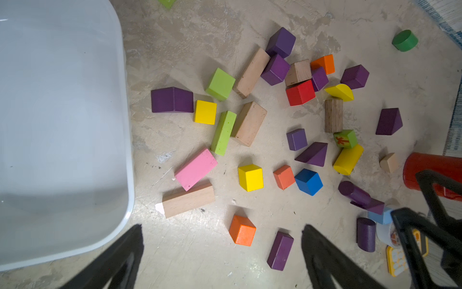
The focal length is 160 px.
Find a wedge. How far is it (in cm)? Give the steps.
Location: (172, 100)
Opposite edges: (151, 99), (193, 99)
Apparent size = 193 - 151 = 42 px
Real size ~ 5.5 cm
Distance = focal length * real size / apparent size = 160 * 5.5 / 42 = 21.0 cm
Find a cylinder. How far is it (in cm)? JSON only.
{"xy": [366, 234], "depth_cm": 34.5}
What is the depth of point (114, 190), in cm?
21.5
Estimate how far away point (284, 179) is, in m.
0.28
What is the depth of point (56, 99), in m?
0.19
